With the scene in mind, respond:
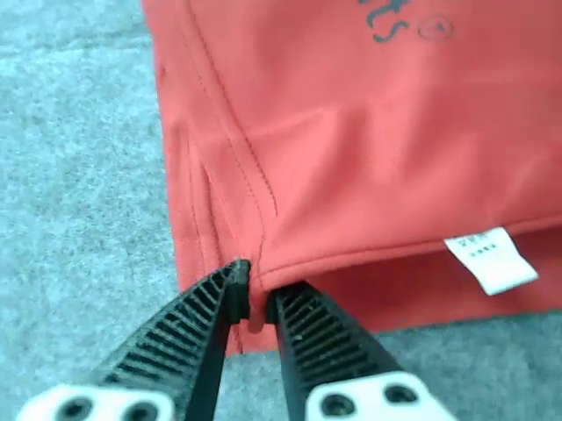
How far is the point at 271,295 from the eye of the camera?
0.375 ft

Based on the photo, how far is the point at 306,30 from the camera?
13.9 centimetres

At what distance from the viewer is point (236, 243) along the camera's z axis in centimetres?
14.5

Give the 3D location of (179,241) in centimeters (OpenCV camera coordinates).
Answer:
(-4.0, 1.2, 15.8)

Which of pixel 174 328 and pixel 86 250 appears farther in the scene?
pixel 86 250

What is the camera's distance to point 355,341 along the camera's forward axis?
90 mm

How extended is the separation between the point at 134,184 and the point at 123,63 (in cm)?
5.6

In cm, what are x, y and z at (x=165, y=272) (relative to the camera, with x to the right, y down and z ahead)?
(-4.7, 2.6, 16.5)

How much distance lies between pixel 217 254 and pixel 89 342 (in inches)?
2.93

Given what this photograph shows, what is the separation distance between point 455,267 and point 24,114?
0.20m

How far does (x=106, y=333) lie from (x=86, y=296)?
0.02 meters

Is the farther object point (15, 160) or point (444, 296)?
point (15, 160)

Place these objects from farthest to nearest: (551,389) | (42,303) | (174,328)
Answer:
(42,303) > (551,389) > (174,328)

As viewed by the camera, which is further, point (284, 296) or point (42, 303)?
point (42, 303)

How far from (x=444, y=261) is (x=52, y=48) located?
196 millimetres

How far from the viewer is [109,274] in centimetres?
17.1

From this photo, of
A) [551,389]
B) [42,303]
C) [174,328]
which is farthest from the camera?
[42,303]

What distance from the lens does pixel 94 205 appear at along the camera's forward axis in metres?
0.18

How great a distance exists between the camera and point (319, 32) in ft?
0.45

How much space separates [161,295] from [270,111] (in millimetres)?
87

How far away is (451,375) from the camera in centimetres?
13.8

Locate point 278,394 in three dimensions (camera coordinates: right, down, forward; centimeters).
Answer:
(0.0, 6.9, 15.0)

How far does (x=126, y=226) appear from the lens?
0.17 meters
